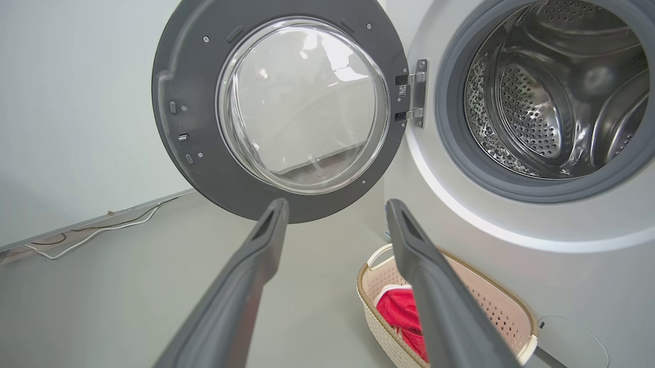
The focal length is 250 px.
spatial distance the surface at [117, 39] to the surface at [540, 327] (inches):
54
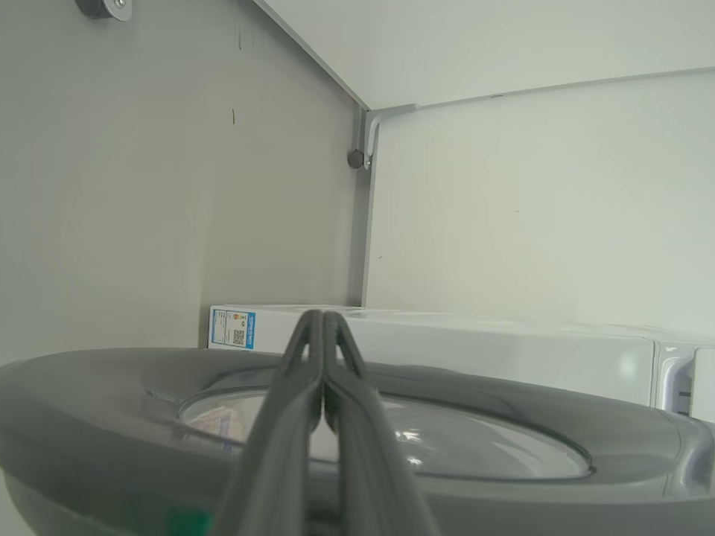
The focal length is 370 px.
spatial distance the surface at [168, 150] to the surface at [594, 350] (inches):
25
